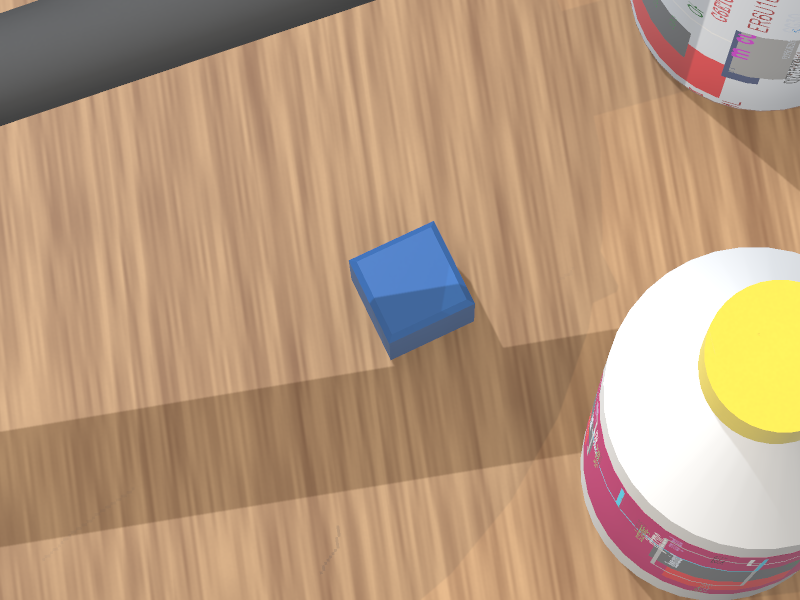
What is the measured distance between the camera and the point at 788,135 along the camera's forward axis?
2.177 feet

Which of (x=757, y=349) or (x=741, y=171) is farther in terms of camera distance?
(x=741, y=171)

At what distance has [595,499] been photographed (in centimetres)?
61.8

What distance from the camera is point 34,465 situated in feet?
2.127

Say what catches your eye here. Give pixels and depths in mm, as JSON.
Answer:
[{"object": "cube", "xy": [412, 290], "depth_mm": 633}]

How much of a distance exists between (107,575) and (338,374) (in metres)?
0.074

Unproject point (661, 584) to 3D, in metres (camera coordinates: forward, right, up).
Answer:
(0.631, 0.062, -0.067)

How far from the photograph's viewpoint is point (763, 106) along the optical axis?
656 mm

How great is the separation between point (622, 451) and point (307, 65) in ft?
0.546

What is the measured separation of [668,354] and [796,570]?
0.343ft

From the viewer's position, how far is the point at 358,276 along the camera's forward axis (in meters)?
0.635

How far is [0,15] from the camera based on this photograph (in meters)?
0.545

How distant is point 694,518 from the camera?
21.39 inches

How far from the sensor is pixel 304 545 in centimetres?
64.3

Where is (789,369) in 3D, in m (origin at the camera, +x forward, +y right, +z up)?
(0.510, 0.075, -0.013)

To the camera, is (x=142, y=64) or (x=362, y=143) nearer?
(x=142, y=64)

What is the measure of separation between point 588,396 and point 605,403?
9.8 centimetres
